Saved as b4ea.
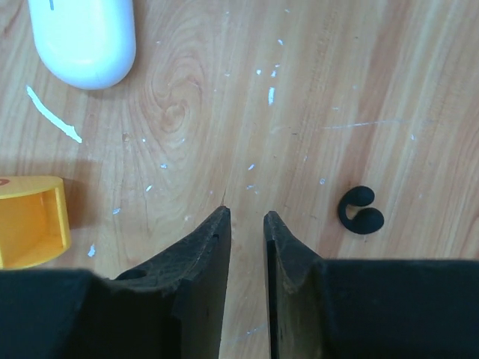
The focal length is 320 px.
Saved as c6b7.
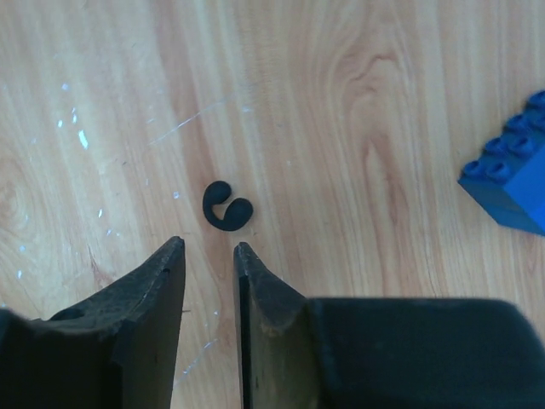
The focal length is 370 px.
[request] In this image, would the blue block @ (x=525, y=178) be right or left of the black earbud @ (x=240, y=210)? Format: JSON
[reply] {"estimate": "right"}
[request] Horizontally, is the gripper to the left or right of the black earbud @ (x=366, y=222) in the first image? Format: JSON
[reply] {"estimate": "left"}
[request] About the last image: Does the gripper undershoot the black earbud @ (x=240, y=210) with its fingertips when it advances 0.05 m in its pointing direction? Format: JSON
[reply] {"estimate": false}
